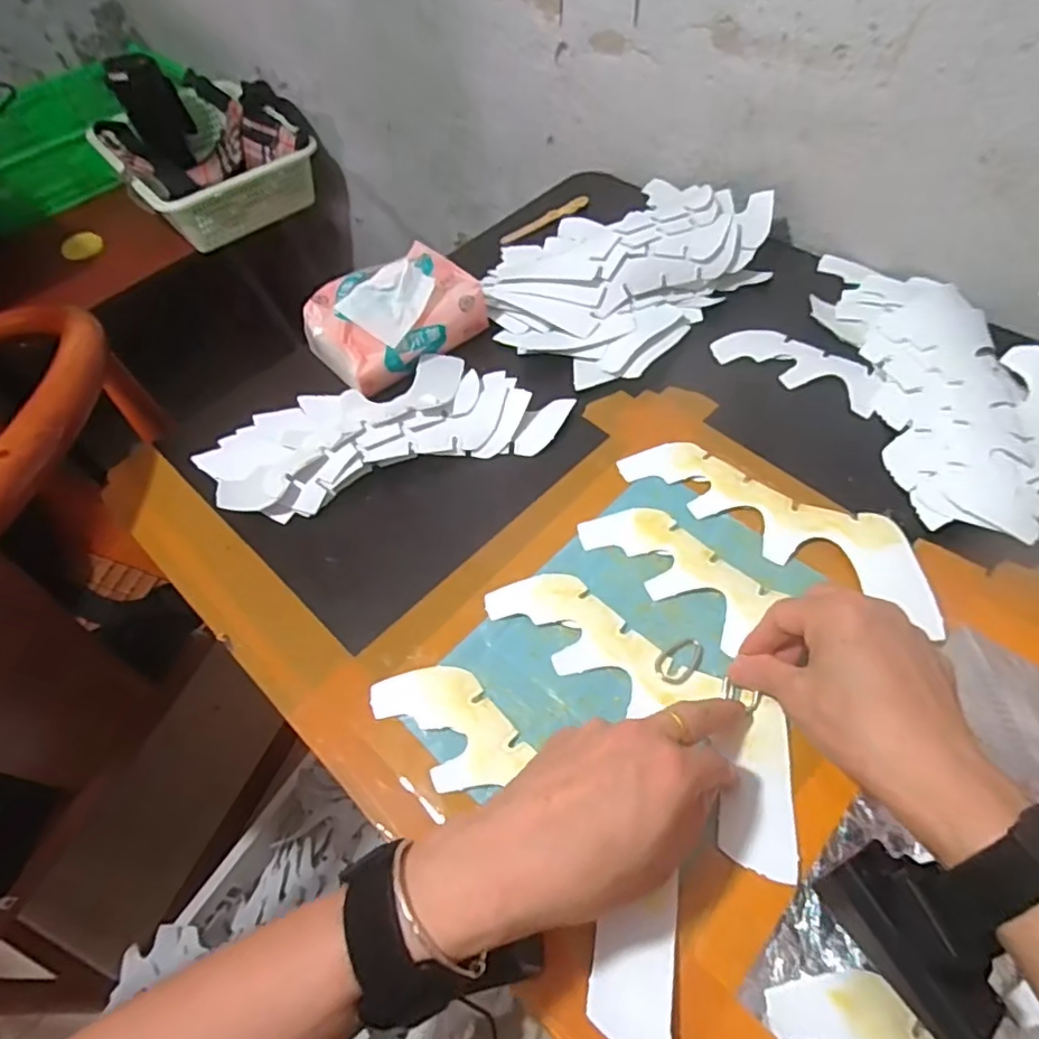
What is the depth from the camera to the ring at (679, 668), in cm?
39.2
